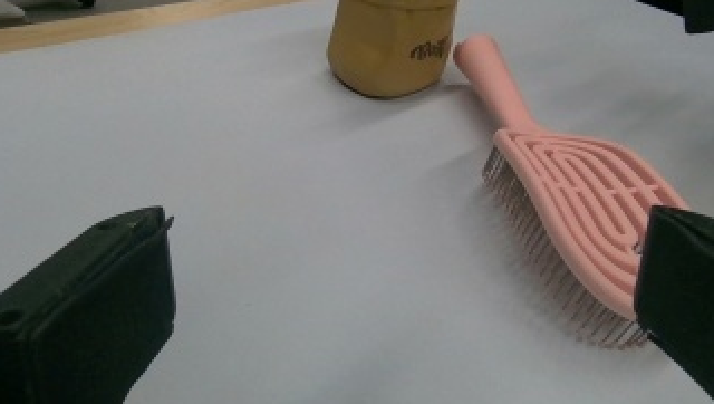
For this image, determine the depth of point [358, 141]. Approximately 0.280 m
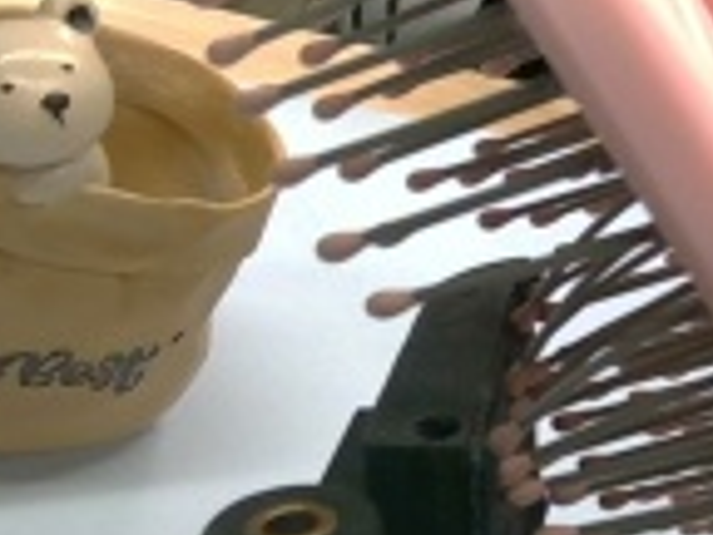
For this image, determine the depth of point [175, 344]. Approximately 0.256 m
